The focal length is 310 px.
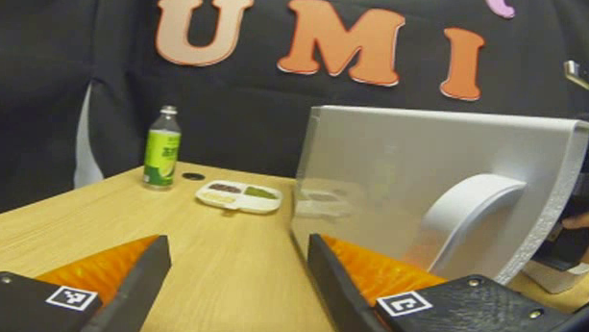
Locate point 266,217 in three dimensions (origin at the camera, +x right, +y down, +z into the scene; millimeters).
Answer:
(-49, 109, 567)

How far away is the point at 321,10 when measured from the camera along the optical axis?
2.875ft

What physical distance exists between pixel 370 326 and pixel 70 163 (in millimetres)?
1195

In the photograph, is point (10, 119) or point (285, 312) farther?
point (10, 119)

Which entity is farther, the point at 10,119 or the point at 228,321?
the point at 10,119

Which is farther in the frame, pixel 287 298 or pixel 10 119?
pixel 10 119

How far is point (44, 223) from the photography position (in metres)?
0.31

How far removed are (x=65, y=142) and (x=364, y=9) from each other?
1.17 metres

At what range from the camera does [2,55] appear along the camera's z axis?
0.50 m

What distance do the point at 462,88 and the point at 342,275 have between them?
107.1cm

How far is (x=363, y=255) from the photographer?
0.449 feet

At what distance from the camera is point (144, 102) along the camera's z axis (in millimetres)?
969

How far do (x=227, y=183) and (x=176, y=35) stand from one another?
0.62 metres

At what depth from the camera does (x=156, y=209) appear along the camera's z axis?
1.590 ft

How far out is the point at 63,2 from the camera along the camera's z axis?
2.252 feet

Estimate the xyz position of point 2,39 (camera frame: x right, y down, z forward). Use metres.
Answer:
(-0.787, -0.362, 0.482)

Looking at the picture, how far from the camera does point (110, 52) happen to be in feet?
3.01
